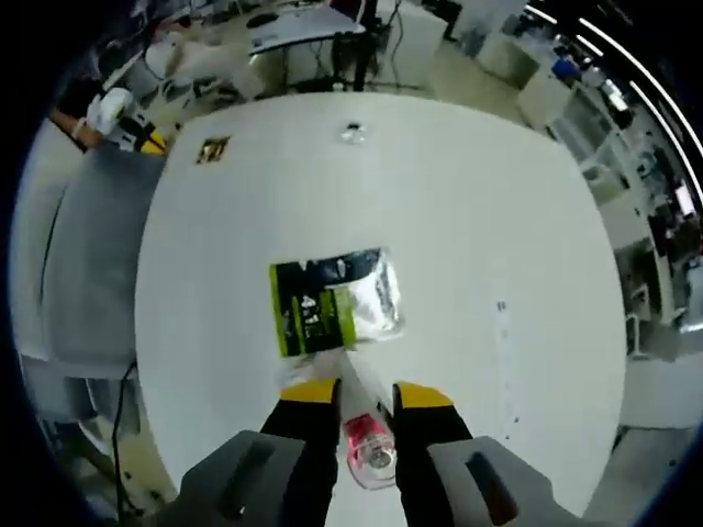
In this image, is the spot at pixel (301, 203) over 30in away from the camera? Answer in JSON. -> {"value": false}
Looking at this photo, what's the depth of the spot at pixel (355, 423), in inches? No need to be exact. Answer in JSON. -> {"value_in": 6}
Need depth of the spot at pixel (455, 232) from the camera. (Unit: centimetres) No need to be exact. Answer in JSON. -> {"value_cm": 33}
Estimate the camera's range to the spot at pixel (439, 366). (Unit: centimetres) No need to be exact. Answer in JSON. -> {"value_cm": 28}
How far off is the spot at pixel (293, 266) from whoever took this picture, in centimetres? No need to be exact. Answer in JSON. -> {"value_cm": 29}
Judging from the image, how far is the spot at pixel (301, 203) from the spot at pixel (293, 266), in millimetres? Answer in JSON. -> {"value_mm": 95}
